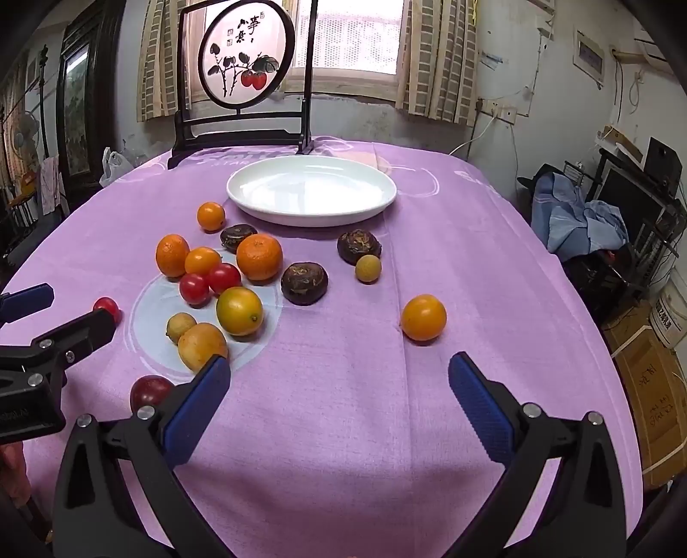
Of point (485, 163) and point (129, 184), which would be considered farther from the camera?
point (485, 163)

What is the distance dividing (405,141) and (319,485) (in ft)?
4.120

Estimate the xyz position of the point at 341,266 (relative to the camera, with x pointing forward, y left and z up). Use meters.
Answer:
(0.275, -0.001, 0.015)

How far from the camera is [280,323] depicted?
212 millimetres

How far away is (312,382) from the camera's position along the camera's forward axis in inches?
6.85

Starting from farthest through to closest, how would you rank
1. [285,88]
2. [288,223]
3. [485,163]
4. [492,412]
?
[485,163], [285,88], [288,223], [492,412]

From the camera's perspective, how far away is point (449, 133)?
100.1 cm

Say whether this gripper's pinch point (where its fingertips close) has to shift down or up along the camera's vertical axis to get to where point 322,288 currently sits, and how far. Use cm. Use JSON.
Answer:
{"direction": "up", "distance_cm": 3.0}

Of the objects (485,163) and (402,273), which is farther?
(485,163)

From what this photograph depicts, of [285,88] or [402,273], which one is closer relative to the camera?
[402,273]

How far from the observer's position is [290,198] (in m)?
0.375

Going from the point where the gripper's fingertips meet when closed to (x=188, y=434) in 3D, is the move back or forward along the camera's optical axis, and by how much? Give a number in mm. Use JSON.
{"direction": "back", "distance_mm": 65}

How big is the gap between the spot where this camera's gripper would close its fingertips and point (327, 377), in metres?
0.059

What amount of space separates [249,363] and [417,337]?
130 mm

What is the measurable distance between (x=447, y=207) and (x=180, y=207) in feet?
1.394

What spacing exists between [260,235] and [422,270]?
6.70 inches

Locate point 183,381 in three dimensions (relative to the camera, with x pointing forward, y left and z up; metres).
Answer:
(0.160, 0.116, -0.074)

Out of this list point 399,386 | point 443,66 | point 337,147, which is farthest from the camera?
point 443,66

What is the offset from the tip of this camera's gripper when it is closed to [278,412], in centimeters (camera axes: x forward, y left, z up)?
(2.5, 4.1, -5.0)

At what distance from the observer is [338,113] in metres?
1.014

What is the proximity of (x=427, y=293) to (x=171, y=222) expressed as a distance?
1.149 feet

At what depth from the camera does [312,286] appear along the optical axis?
0.223m

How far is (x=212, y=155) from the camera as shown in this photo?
561 millimetres

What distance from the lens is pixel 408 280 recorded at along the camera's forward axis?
263 mm

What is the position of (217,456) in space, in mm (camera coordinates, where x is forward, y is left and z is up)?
(124, 77, -109)

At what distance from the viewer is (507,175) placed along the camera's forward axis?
1.069 m

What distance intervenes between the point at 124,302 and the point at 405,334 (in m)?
0.278
